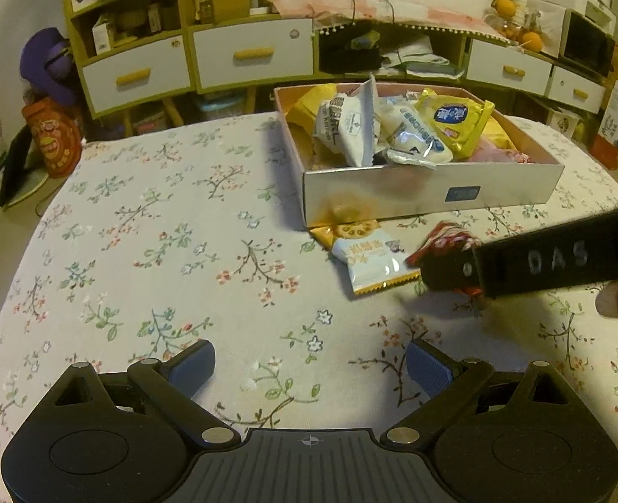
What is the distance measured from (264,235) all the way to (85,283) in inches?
5.88

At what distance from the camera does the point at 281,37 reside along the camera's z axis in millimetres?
812

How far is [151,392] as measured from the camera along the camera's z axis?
0.074 m

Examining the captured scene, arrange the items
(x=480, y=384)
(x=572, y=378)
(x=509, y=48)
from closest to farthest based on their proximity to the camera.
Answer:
(x=480, y=384) < (x=572, y=378) < (x=509, y=48)

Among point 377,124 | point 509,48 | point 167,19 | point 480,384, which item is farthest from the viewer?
point 509,48

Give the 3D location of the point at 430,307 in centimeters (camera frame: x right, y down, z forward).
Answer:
(7.5, 3.4, 18.3)

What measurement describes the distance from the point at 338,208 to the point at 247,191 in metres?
0.092

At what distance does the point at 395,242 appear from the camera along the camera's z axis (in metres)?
0.208

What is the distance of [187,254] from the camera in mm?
220

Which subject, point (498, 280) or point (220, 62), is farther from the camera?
point (220, 62)

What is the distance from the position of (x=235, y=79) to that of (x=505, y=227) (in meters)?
0.940

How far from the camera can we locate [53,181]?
38.35 inches

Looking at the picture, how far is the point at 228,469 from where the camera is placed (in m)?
0.048

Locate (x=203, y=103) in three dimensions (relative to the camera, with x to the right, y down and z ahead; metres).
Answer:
(-0.362, -0.509, 0.960)

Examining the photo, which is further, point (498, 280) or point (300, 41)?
point (300, 41)

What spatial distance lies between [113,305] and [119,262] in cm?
4.2

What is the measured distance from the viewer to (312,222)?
0.741 feet

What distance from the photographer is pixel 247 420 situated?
5.52 inches

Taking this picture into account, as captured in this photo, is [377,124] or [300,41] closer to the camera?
[377,124]

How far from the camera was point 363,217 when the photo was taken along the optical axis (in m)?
0.229

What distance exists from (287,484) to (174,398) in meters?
0.042

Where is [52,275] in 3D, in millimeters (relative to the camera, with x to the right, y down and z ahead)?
(-224, 18, 208)

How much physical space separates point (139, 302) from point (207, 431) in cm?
16.1
